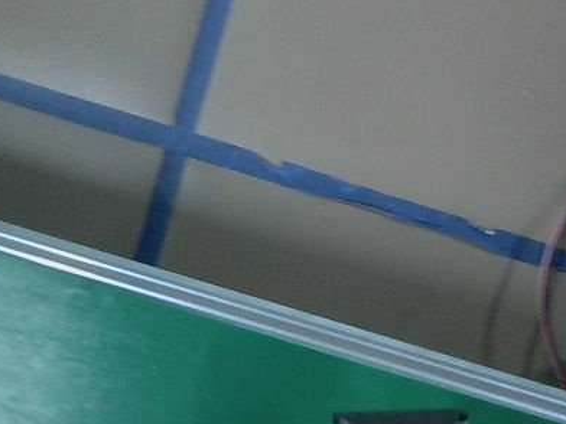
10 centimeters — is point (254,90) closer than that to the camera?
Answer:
no
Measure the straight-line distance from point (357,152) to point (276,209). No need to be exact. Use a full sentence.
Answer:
The direct distance between point (357,152) and point (276,209) works out to 4 centimeters.
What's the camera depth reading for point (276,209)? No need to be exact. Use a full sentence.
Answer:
The depth of point (276,209) is 28 centimeters.
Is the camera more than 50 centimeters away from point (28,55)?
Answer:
no
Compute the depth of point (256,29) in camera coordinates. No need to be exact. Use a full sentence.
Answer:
The image puts point (256,29) at a depth of 27 centimeters.
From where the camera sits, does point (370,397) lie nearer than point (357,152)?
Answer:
yes
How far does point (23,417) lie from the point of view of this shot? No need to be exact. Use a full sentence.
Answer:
Point (23,417) appears at a camera distance of 22 centimeters.
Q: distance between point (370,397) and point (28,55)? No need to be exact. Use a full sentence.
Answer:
distance from point (370,397) to point (28,55) is roughly 19 centimeters
